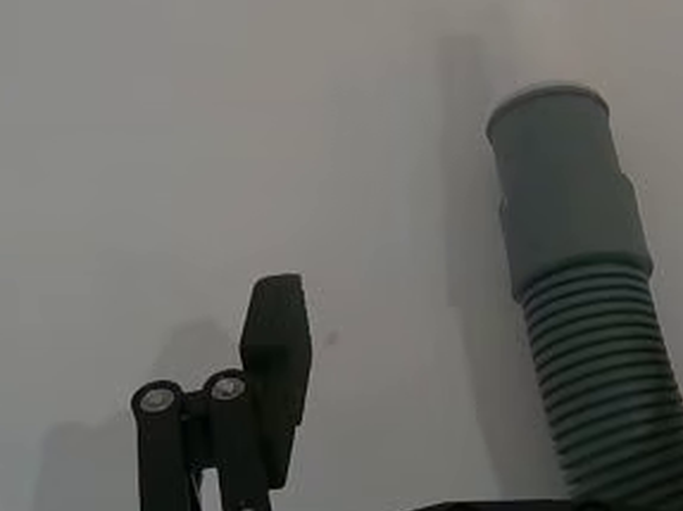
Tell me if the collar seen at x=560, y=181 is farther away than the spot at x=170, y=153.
no
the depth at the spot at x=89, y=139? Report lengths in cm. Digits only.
25.2
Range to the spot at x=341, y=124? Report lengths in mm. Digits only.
241
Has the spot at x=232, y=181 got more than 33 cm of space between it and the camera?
no
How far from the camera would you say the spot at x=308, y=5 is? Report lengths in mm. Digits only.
259
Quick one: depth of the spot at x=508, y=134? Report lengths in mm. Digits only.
190
